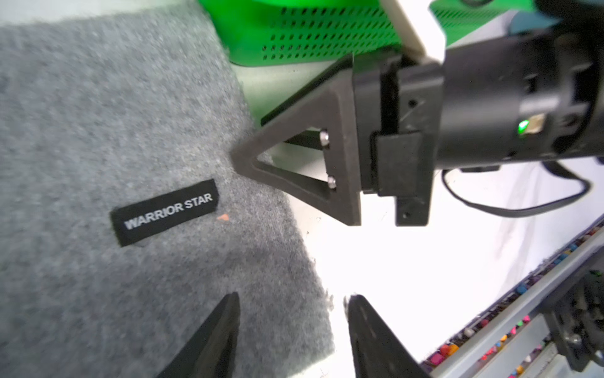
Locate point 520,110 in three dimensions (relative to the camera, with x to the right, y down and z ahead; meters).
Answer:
(0.086, -0.027, 0.081)

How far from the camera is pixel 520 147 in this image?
8.7 cm

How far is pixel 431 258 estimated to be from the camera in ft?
0.692

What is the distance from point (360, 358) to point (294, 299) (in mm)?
61

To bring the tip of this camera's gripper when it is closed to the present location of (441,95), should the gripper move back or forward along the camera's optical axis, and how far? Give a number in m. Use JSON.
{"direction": "back", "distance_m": 0.023}

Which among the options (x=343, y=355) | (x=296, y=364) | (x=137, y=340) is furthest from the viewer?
(x=343, y=355)

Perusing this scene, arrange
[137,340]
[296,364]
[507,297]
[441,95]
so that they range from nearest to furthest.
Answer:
[441,95], [137,340], [296,364], [507,297]

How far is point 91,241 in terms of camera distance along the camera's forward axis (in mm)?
110

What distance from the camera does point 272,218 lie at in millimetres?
145

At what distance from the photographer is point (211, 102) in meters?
0.145

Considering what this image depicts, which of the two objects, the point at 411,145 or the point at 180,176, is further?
the point at 180,176

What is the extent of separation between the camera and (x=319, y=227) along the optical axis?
17.8 centimetres

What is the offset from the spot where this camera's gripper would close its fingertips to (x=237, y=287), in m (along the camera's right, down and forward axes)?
(-0.037, 0.007, 0.033)

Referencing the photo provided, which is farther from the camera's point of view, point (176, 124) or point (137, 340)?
point (176, 124)

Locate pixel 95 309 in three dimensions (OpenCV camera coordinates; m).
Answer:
(-0.102, 0.058, 0.105)

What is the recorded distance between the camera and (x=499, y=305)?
0.747ft

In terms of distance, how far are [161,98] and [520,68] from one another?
180 mm

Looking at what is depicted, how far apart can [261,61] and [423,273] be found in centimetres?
23.4

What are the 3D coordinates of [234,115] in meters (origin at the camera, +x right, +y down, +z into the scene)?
(-0.045, -0.046, 0.149)

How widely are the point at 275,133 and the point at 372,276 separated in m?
0.148

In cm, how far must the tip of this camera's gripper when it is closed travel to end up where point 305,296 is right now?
5.0

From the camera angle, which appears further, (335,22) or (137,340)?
(335,22)

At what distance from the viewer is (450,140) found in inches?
3.54

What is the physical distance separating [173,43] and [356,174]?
147mm

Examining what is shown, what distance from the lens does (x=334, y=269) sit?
0.175 meters

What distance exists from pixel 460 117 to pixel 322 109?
0.184ft

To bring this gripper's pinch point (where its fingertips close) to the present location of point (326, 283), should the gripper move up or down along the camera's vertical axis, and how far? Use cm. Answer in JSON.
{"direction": "down", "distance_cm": 2.3}
